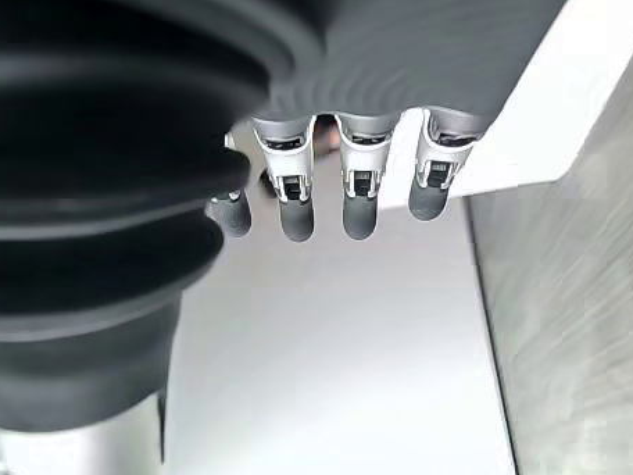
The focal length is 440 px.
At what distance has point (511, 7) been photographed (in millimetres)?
80

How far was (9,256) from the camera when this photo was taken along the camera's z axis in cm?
5.0

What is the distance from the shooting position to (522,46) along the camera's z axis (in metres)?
0.087

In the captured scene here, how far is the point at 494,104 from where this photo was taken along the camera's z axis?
105mm

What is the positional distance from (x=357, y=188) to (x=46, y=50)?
0.133 meters

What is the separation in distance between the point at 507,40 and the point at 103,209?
0.077 metres

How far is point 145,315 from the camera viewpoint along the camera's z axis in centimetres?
6.3

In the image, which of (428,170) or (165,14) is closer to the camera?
(165,14)

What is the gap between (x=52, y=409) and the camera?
0.216 feet

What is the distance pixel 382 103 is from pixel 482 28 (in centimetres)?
2.4

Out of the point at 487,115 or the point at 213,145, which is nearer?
the point at 213,145

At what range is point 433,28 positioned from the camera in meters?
0.088

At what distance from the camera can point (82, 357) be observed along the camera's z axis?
64mm

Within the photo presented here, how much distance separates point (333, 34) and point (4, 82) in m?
0.048

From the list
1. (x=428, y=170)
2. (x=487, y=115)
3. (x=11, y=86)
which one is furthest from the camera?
(x=428, y=170)

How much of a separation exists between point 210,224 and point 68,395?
0.034 metres

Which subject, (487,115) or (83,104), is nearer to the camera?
(83,104)

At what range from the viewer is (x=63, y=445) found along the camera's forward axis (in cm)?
11.0

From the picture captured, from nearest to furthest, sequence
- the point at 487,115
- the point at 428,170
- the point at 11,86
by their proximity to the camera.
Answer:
the point at 11,86
the point at 487,115
the point at 428,170

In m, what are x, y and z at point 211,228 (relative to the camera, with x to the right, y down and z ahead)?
(-0.017, -0.001, 0.070)

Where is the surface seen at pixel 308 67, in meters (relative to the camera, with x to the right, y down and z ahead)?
(-0.001, -0.029, 0.081)

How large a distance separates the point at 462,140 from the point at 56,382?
0.376 feet

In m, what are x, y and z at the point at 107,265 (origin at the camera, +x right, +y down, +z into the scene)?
(-0.026, 0.004, 0.055)
